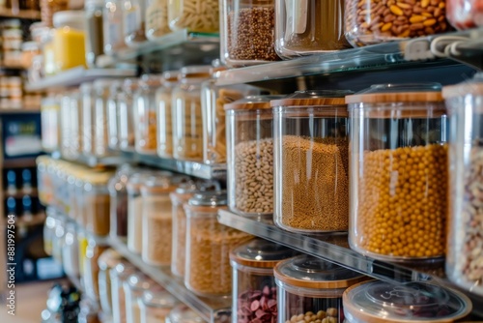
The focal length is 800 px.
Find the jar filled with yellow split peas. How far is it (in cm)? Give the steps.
Pixel: (398, 172)
Endpoints: (398, 85), (398, 259)
Size in pixels = 259 - 85 = 174 px
True size ≈ 19.0 cm
Distance from the camera = focal length * true size / size in pixels = 800 * 19.0 / 174 = 87.4 cm
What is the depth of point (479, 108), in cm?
77.0
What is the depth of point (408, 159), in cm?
86.4
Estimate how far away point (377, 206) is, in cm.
88.3
